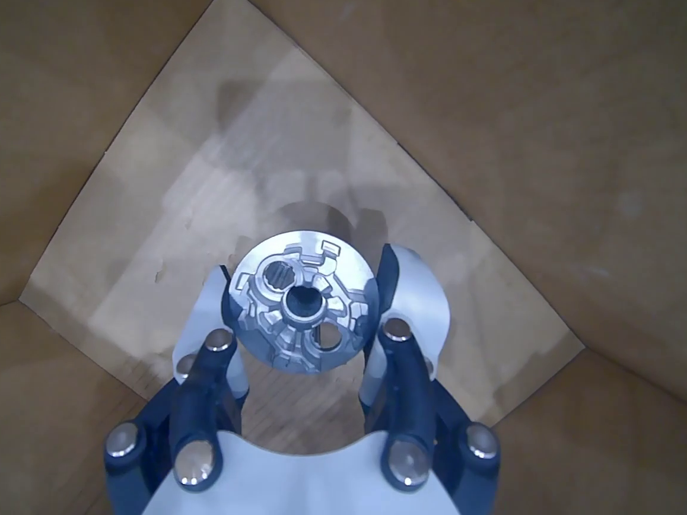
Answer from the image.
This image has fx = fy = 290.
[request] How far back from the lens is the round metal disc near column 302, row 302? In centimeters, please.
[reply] 10.3cm
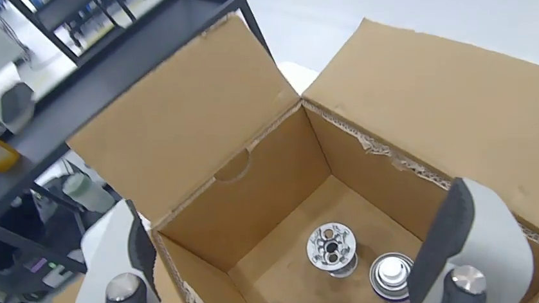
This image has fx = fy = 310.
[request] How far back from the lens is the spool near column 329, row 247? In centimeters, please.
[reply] 37.3cm
